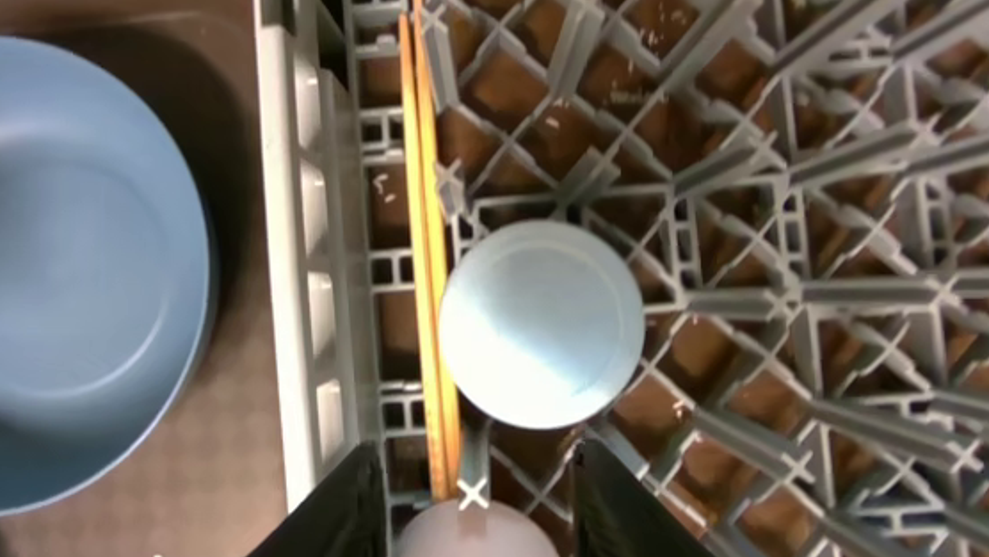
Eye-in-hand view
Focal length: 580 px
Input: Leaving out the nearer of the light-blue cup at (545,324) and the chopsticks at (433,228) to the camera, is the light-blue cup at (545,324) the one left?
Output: no
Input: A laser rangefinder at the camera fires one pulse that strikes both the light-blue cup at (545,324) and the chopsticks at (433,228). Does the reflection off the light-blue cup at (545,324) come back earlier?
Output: yes
